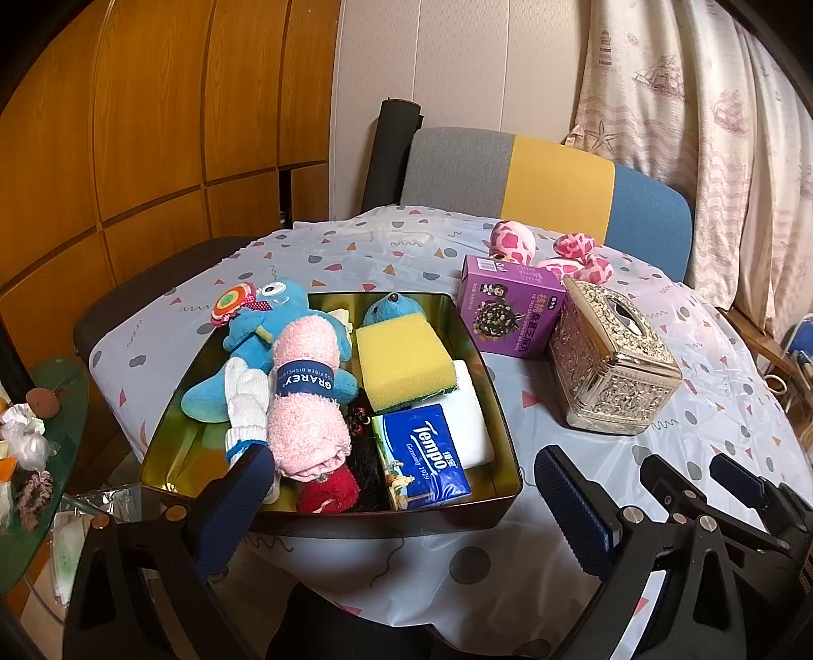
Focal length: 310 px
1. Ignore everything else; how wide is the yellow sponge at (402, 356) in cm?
The true width of the yellow sponge at (402, 356) is 6.9 cm.
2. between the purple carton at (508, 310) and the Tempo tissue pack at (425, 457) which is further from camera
Of the purple carton at (508, 310) and the Tempo tissue pack at (425, 457), the more distant from the viewpoint is the purple carton.
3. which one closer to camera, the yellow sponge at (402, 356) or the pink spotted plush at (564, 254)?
Weighing the yellow sponge at (402, 356) against the pink spotted plush at (564, 254) for camera distance, the nearer is the yellow sponge.
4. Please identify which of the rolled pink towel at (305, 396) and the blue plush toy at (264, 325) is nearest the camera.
Looking at the rolled pink towel at (305, 396) and the blue plush toy at (264, 325), what sits nearer the lens is the rolled pink towel.
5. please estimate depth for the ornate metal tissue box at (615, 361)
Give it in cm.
The distance between the camera and the ornate metal tissue box at (615, 361) comes out to 23.1 cm.
